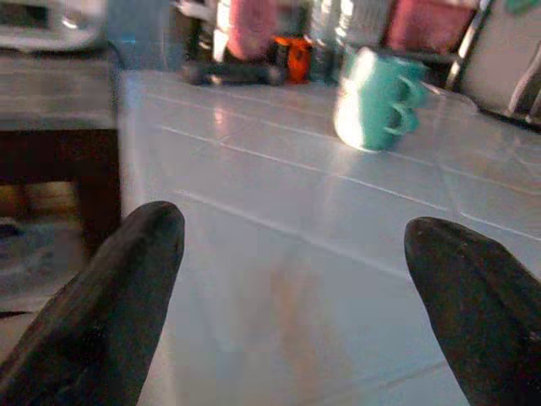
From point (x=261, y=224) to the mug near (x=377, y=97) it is 7.3 in.
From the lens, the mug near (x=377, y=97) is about 12.7 in away.
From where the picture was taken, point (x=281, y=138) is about 14.8 in away.
